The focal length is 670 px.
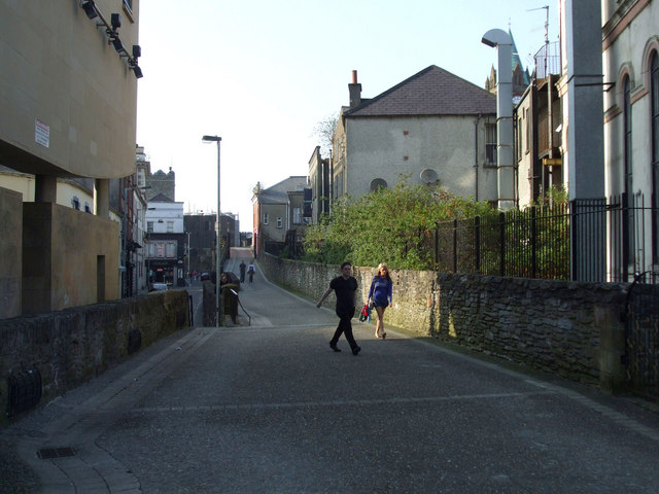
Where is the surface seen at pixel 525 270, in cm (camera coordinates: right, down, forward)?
(324, 38, 1101)

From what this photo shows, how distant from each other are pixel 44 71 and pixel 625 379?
27.4 ft

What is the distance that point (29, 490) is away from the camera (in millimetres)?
4645

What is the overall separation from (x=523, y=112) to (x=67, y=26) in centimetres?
1974

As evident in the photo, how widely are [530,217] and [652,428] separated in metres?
5.00

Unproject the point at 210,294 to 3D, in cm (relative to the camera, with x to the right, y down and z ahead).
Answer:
(-530, 214, 2973)

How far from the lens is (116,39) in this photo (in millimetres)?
12406

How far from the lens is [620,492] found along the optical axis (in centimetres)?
455

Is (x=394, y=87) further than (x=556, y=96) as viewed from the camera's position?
Yes

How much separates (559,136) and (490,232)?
1035 cm

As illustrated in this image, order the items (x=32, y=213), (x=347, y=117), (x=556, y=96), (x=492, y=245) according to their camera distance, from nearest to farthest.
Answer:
(x=32, y=213)
(x=492, y=245)
(x=556, y=96)
(x=347, y=117)

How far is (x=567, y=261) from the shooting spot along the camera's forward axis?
10.2 metres

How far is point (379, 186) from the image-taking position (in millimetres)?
27531

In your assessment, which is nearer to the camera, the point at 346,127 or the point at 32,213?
the point at 32,213

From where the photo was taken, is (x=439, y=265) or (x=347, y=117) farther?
(x=347, y=117)

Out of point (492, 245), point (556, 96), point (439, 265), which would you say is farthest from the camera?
point (556, 96)

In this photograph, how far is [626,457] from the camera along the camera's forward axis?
5.35 metres

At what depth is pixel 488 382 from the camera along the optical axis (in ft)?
28.2

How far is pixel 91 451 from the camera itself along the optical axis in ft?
18.8

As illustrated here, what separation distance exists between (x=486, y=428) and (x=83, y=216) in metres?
7.56

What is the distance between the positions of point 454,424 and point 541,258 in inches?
196

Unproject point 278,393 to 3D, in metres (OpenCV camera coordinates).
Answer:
(-0.61, 1.76, 8.01)

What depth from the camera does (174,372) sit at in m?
10.0
